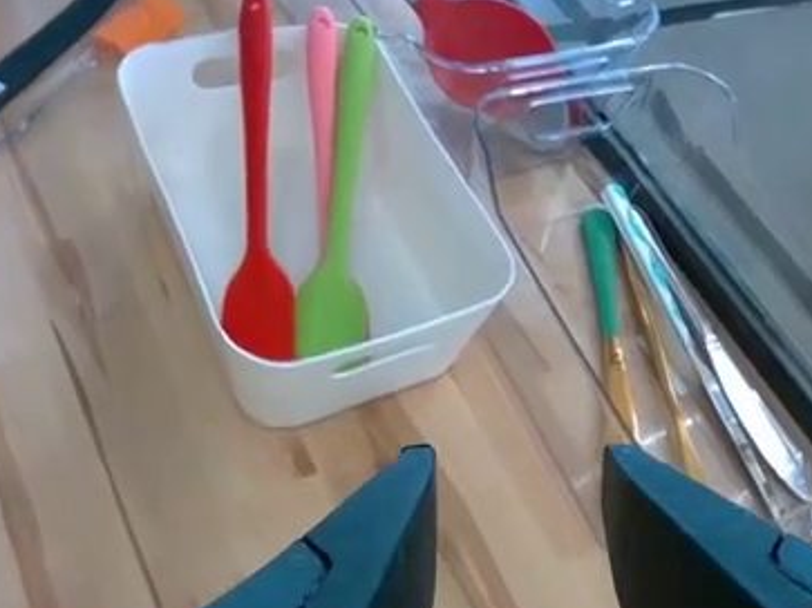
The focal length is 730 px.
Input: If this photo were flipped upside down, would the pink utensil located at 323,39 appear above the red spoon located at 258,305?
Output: no
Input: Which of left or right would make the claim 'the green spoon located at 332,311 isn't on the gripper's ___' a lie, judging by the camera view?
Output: left
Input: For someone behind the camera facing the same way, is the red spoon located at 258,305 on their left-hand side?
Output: yes
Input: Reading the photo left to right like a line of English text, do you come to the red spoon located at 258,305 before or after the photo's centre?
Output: before
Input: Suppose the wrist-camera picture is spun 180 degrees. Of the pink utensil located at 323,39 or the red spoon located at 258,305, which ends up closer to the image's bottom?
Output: the pink utensil
